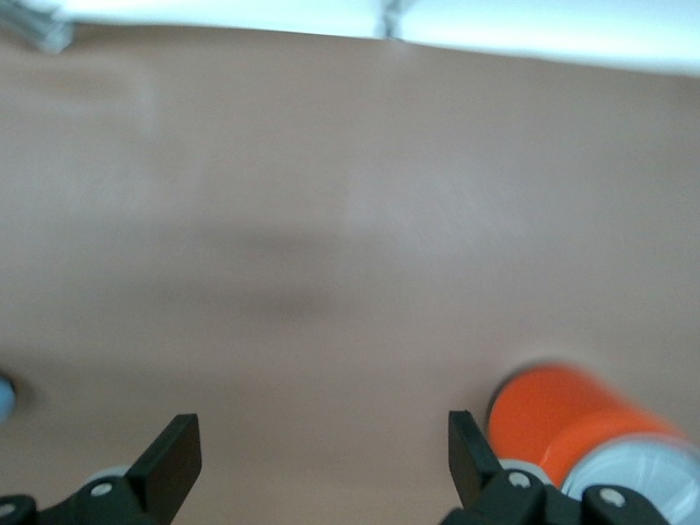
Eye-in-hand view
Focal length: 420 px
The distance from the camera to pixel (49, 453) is 64.9 centimetres.
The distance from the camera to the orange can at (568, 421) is 45.8 centimetres.
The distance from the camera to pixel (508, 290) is 59.8 centimetres.
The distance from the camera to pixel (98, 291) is 62.1 centimetres.
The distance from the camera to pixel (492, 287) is 59.9 centimetres.
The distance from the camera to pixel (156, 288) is 61.8 centimetres.
